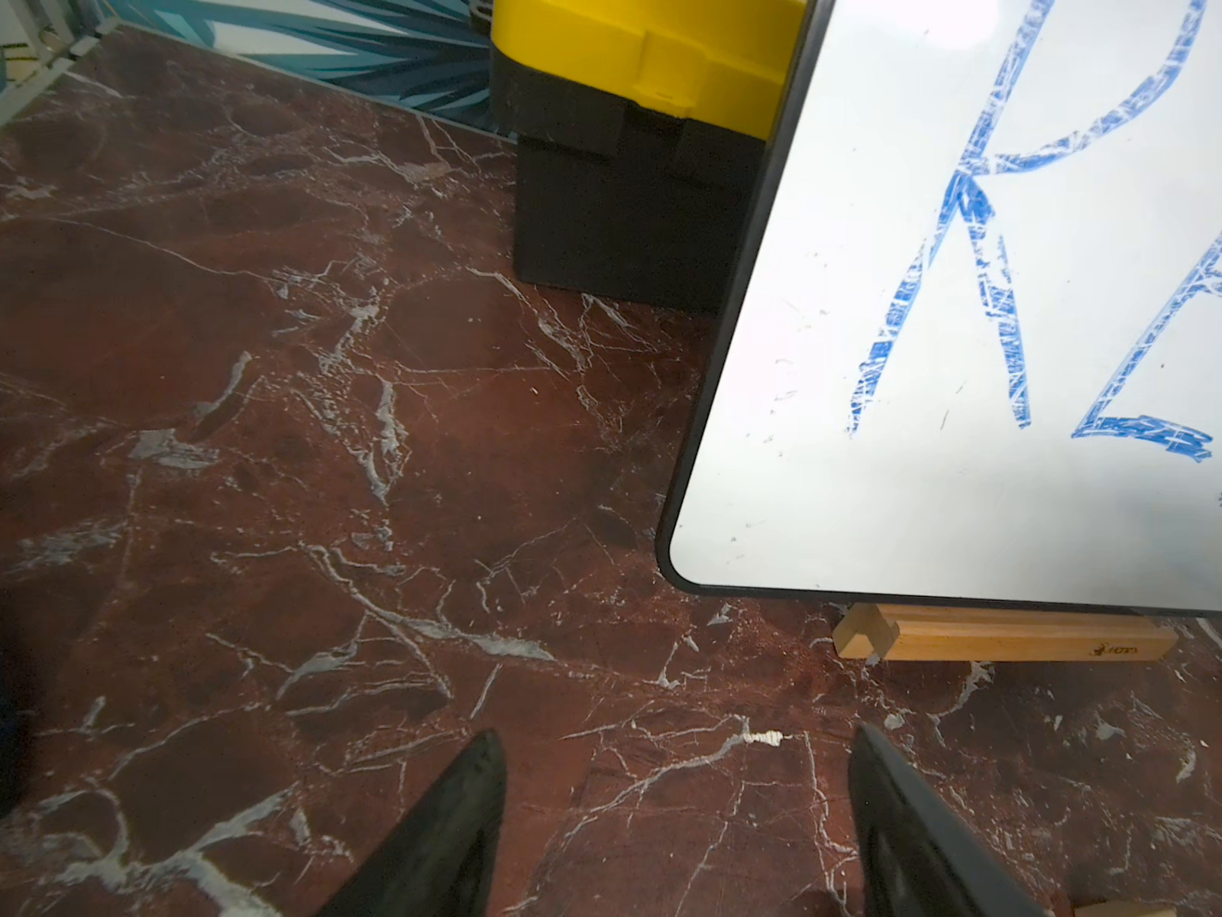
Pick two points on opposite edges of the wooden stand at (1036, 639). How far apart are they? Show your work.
Physical span ≈ 19.2 cm
Edges: (835, 630), (1174, 646)
Span in the image = √((1174 - 835)² + (646 - 630)²) = 339 px
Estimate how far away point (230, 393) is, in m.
0.24
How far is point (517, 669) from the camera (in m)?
0.23
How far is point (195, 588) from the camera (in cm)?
20.4
